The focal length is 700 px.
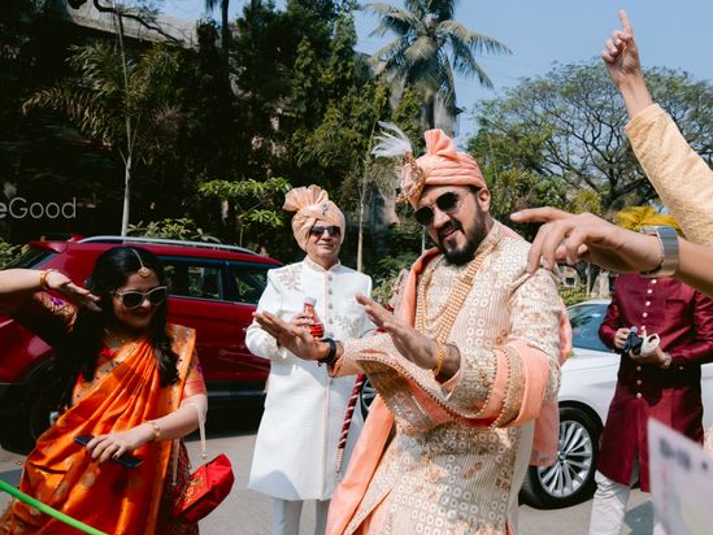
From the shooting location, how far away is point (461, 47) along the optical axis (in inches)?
1074

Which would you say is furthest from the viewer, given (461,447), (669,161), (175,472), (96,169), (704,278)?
(96,169)

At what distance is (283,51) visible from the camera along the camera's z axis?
2303 cm

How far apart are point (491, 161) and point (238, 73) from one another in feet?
31.7

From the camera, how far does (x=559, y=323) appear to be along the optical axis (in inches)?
76.8

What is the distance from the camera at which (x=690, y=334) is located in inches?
153

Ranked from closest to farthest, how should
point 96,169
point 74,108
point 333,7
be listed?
point 74,108
point 96,169
point 333,7

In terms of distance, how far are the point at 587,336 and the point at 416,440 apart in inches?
175

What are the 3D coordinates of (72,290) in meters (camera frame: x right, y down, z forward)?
(-1.00, 0.08, 2.69)

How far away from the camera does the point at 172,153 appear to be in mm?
18116

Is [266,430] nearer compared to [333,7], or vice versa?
[266,430]

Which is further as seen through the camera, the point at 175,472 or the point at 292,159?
the point at 292,159

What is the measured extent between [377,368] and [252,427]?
6207 mm

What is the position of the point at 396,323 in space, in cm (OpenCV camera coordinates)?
(9, 12, 154)

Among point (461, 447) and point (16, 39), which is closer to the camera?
point (461, 447)

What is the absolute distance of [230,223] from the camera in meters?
20.0

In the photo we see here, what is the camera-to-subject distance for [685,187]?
160 centimetres

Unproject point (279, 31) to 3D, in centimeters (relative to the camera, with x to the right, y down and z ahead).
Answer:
(-238, -757, 2263)

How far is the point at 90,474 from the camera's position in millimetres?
2627

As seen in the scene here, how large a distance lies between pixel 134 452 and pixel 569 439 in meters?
3.66

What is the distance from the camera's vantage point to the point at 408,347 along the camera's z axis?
158 cm

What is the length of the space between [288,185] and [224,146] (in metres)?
2.08

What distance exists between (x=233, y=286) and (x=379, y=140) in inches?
197
